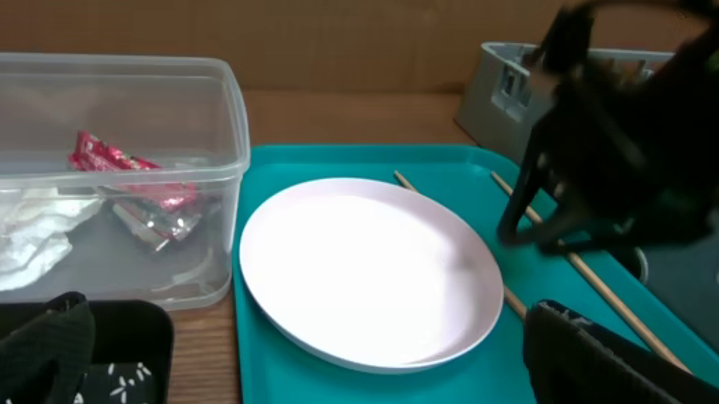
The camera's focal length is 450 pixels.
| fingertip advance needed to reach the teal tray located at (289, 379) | 103mm |
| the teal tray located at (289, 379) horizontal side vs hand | left |
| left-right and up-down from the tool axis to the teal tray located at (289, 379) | left 12mm; down 154mm |
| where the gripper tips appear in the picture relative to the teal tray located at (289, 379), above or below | above |
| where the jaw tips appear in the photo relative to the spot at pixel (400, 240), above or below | below |
